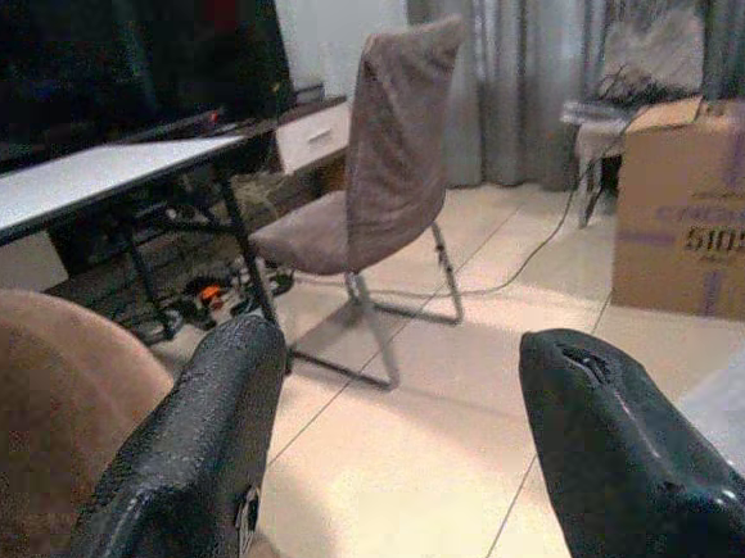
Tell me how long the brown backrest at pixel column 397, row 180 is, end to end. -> 486 mm
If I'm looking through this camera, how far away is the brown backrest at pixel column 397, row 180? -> 1169 mm
